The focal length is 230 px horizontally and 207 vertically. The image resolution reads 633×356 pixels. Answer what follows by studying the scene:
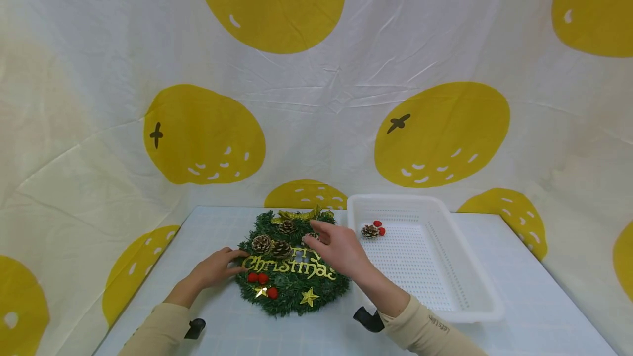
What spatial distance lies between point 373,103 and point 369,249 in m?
0.429

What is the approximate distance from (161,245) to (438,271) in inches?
28.15

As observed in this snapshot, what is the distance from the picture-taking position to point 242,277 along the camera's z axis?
538mm

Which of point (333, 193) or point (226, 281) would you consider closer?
point (226, 281)

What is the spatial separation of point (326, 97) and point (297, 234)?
40.0 centimetres

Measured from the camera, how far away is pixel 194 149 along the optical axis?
0.622 metres

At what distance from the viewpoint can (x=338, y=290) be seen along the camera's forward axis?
0.515 metres

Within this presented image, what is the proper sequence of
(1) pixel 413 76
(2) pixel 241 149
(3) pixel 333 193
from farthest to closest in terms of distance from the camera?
1. (3) pixel 333 193
2. (2) pixel 241 149
3. (1) pixel 413 76

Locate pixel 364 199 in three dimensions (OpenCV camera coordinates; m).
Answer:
(0.143, 0.077, 0.698)

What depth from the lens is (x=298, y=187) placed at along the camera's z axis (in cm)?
71.6

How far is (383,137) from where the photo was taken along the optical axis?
23.02 inches

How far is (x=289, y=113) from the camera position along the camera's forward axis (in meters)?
0.552

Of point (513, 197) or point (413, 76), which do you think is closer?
point (413, 76)

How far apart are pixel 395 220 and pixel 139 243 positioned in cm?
67.4

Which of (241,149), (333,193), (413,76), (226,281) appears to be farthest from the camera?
(333,193)

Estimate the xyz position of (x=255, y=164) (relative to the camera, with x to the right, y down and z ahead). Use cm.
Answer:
(-18.2, -4.0, 66.9)

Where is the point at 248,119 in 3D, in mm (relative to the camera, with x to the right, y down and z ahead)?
(-171, -159, 566)

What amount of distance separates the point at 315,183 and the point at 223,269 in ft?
1.141

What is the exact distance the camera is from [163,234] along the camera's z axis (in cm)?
61.0

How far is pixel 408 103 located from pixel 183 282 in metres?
0.632

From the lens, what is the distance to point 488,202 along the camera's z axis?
0.714 m

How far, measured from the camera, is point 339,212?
29.80 inches

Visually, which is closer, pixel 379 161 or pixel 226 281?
pixel 226 281
